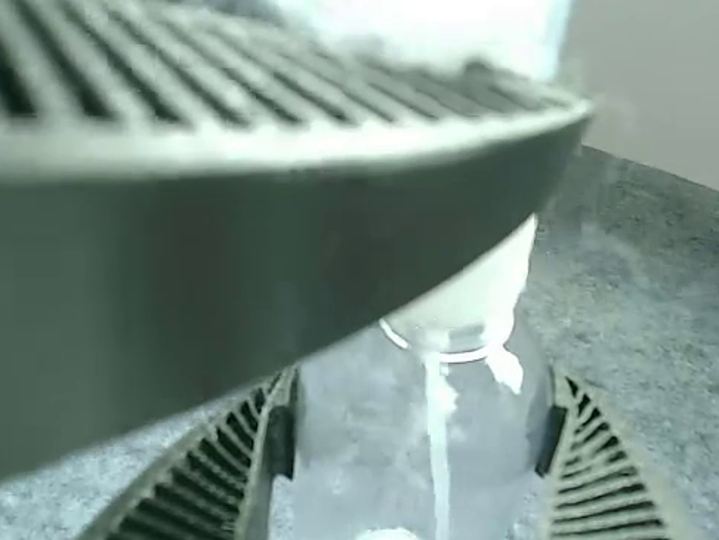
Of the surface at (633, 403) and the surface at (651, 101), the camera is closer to the surface at (633, 403).
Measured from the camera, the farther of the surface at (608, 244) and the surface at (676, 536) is the surface at (608, 244).
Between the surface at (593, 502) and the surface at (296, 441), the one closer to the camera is the surface at (593, 502).
